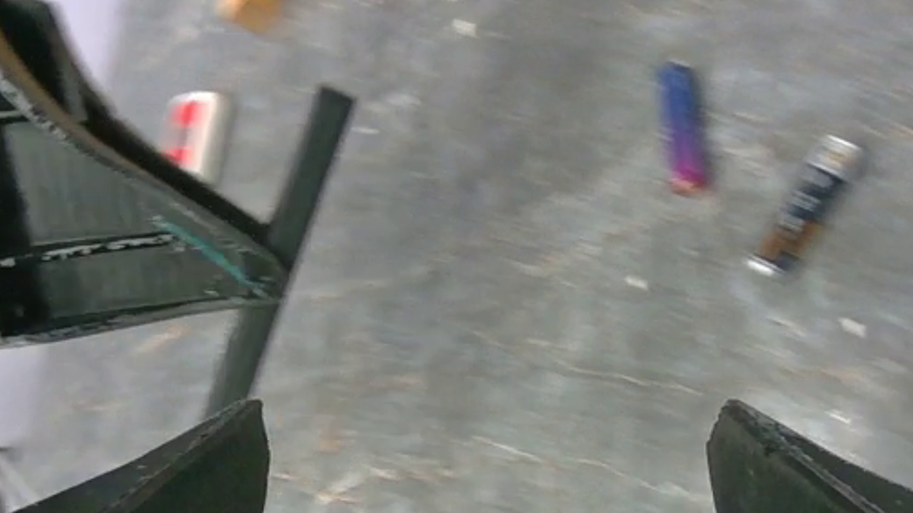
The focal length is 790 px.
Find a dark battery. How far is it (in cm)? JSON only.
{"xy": [835, 160], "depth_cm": 21.1}
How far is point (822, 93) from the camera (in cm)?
22.5
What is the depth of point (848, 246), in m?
0.213
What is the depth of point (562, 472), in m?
0.268
